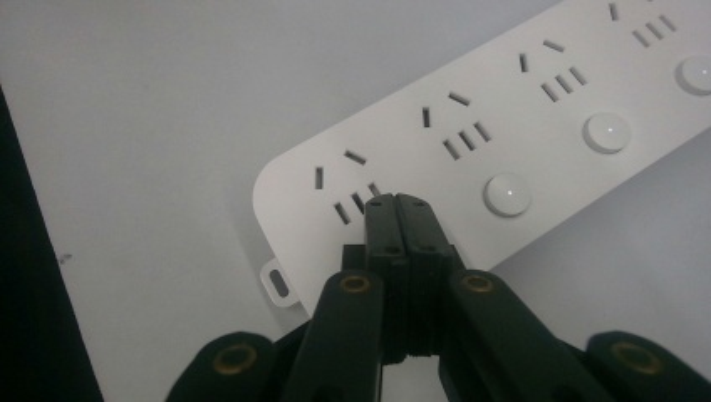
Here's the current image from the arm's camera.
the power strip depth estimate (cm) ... 12
